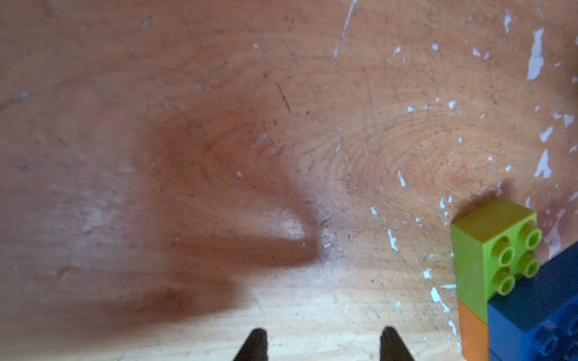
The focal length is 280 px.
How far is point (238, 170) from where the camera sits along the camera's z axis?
0.096m

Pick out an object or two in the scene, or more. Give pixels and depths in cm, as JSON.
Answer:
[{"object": "orange brick", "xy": [472, 345], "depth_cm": 15.1}]

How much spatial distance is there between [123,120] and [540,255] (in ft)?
0.732

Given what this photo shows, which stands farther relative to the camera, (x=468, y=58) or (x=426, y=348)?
(x=426, y=348)

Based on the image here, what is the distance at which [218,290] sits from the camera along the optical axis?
107mm

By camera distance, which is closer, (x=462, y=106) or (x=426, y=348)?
(x=462, y=106)

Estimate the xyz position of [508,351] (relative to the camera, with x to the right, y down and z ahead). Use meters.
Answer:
(0.108, 0.078, 0.126)

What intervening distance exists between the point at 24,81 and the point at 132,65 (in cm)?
2.3

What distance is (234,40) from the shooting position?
0.084 metres

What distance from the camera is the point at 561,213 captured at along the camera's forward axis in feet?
0.502

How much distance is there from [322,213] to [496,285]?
94 millimetres

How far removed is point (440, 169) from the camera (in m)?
0.118

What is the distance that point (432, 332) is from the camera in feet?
0.492

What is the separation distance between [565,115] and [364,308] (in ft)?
0.452

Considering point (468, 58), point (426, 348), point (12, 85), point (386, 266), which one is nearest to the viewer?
point (12, 85)

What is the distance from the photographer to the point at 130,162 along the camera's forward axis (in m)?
0.087

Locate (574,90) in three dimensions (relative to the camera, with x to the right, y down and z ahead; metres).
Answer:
(0.144, -0.042, 0.127)

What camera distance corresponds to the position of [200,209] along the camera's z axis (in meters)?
0.096
